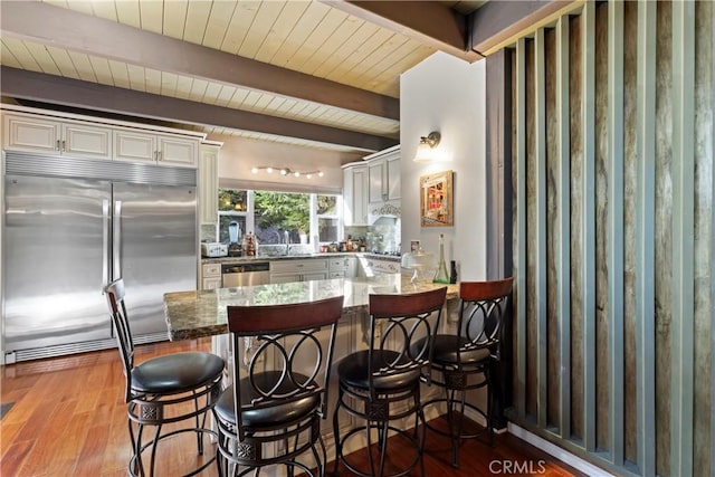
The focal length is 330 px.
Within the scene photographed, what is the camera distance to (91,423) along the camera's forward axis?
86.3 inches

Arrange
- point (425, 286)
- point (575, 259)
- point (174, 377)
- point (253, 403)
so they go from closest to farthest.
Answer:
point (253, 403)
point (174, 377)
point (575, 259)
point (425, 286)

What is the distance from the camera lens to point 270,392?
1.21 m

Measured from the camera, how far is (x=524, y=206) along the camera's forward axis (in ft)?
6.76

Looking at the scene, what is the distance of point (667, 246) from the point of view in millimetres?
1479

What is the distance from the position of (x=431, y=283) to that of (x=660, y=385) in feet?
4.24

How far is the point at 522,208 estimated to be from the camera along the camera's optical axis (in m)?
2.06

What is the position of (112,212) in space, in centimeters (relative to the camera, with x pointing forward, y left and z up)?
(348, 262, 27)

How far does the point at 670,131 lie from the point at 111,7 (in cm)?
324

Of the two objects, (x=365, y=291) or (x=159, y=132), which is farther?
(x=159, y=132)

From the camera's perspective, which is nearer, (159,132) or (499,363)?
(499,363)

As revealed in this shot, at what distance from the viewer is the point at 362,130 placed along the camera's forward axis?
15.4 feet

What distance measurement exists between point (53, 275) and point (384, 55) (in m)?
3.83

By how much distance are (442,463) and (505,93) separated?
7.50 ft

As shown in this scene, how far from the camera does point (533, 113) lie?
2035 millimetres

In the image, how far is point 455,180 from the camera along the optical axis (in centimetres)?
248

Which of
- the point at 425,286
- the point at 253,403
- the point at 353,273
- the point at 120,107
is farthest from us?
the point at 353,273

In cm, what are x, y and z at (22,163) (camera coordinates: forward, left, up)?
(311, 320, 72)

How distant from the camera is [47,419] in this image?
2.24 meters

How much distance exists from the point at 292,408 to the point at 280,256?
3.46 meters

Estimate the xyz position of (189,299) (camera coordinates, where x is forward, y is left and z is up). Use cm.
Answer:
(183, 94, -35)

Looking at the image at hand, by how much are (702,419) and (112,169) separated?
15.9ft

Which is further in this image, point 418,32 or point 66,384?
point 66,384
